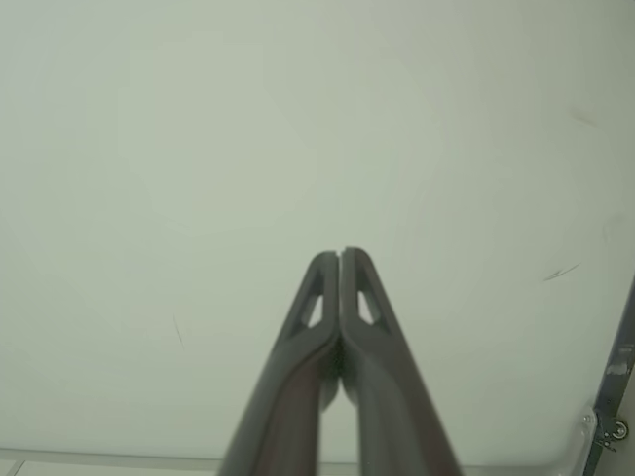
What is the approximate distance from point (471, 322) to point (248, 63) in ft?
1.990

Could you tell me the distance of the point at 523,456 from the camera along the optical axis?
1.059 m

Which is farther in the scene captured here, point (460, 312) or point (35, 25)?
point (460, 312)

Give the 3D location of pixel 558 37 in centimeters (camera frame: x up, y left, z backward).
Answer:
(28.9, -34.8, -72.0)

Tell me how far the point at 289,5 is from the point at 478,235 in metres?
0.473

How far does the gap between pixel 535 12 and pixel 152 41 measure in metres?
0.547

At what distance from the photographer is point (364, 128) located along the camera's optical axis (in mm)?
775

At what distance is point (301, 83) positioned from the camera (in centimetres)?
74.8

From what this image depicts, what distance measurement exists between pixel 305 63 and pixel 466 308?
520 millimetres

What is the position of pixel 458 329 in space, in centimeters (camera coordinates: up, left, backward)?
(-17.7, -27.4, -92.5)

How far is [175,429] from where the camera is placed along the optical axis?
1.041 meters

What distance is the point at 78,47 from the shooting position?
726 mm

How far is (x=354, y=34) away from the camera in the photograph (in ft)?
2.363

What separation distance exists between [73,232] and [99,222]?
55 mm

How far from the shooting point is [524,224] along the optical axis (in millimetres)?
836

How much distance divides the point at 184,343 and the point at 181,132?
411 millimetres

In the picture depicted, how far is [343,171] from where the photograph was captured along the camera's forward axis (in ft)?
2.636

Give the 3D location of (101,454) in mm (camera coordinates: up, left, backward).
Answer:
(-504, 506, -1076)

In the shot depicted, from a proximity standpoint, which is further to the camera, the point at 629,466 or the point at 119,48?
the point at 629,466

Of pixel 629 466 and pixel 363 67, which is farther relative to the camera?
pixel 629 466

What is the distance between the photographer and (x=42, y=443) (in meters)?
1.068
